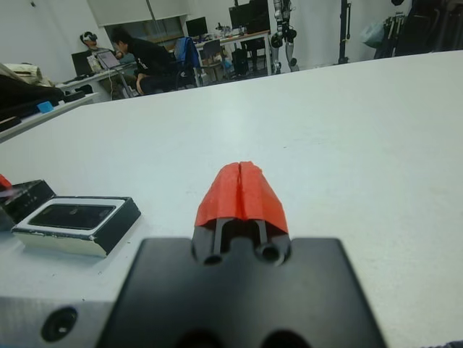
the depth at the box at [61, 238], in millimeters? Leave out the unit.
171
